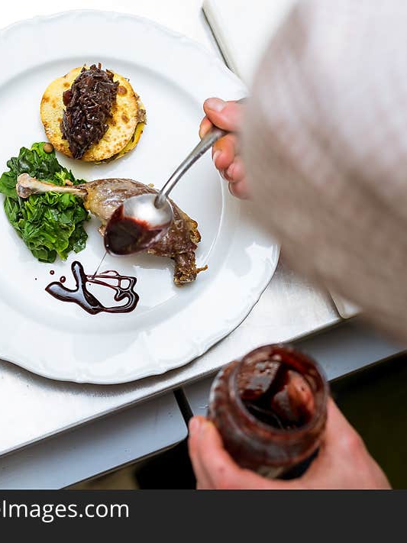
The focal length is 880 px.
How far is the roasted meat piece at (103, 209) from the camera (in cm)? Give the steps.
Endpoints: (23, 173), (199, 272)
Actual size ≈ 16.1 cm
Size in the image = √((199 − 23)² + (272 − 173)²) = 202 px
Depth = focal length × actual size ÷ size in the image = 880 × 16.1 ÷ 202 = 70.1 cm
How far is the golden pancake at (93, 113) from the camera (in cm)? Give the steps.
Endpoints: (39, 115), (146, 115)
Actual size ≈ 8.7 cm
Size in the image = 146 − 39 = 107 px
Depth = focal length × actual size ÷ size in the image = 880 × 8.7 ÷ 107 = 71.6 cm
